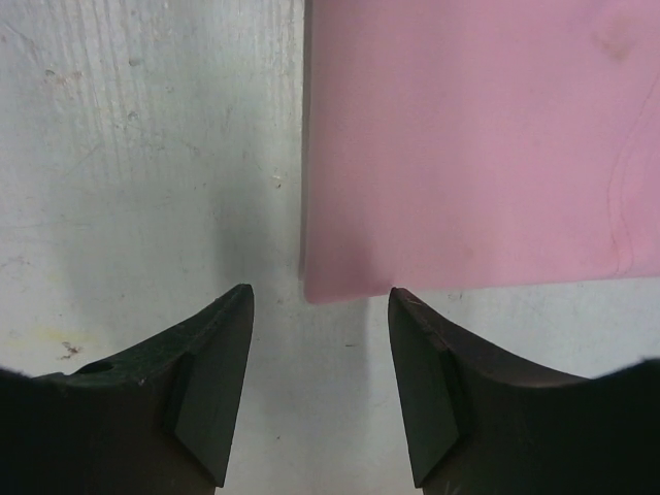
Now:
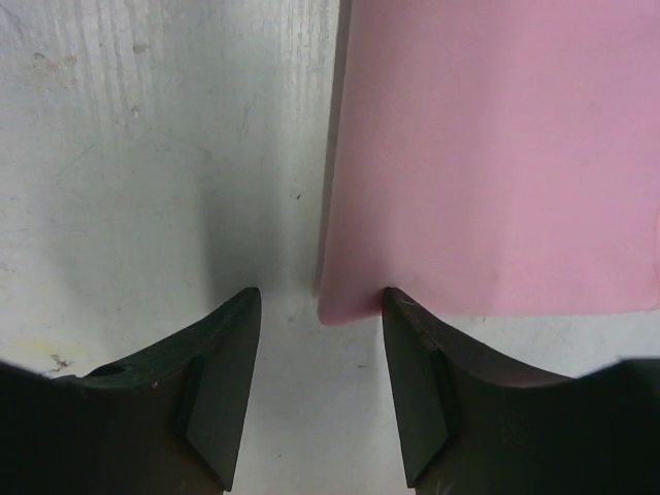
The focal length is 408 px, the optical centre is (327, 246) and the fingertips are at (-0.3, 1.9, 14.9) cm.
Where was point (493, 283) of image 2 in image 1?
[467, 258]
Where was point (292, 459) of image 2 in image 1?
[290, 441]
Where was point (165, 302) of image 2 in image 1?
[164, 289]
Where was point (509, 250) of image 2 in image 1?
[479, 226]
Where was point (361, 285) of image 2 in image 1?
[343, 266]
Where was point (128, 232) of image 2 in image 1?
[129, 224]
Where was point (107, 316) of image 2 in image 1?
[112, 303]
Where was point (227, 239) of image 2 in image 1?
[217, 228]
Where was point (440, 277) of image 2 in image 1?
[417, 256]
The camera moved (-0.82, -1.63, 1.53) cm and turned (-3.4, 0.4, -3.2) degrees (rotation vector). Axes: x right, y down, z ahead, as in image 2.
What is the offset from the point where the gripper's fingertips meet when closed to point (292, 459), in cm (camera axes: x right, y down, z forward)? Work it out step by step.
In image 1: (290, 441)
Lens distortion: small
Without the rotation = (290, 441) rotated by (3.4, -0.4, 3.2) degrees = (278, 410)
Disparity in y = 410 - 459 = -49 px
Pixels from centre = 410 - 246 = 164 px
Depth = (focal length * move down - pixels from centre * move ahead) / disparity = (408 * (-1.63) - 164 * 1.53) / (-49) = (-665.04 - 250.92) / (-49) = -915.96 / (-49) = 18.7 cm
Right of the camera = (x - centre x) * depth / focal length = (292 - 327) * 18.7 / 408 = -1.6 cm
Down from the camera = (y - centre y) * depth / focal length = (459 - 246) * 18.7 / 408 = 9.8 cm
From the fingertips = (right, down, depth) - fingertips = (-1.6, 9.8, 18.7) - (-0.3, 1.9, 14.9) = (-1.3, 7.9, 3.8) cm
Is that point where the fingertips would close? no
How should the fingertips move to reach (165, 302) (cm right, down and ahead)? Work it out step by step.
In image 1: (164, 289)
Lens distortion: small
Without the rotation = (164, 289) rotated by (3.4, -0.4, 3.2) degrees = (160, 256)
Disparity in y = 256 - 302 = -46 px
Pixels from centre = 256 - 246 = 10 px
Depth = (focal length * move down - pixels from centre * move ahead) / disparity = (408 * (-1.63) - 10 * 1.53) / (-46) = (-665.04 - 15.3) / (-46) = -680.34 / (-46) = 14.8 cm
Right of the camera = (x - centre x) * depth / focal length = (165 - 327) * 14.8 / 408 = -5.9 cm
Down from the camera = (y - centre y) * depth / focal length = (302 - 246) * 14.8 / 408 = 2.0 cm
From the fingertips = (right, down, depth) - fingertips = (-5.9, 2.0, 14.8) - (-0.3, 1.9, 14.9) = (-5.6, 0.1, -0.1) cm
Is that point where the fingertips would close? no
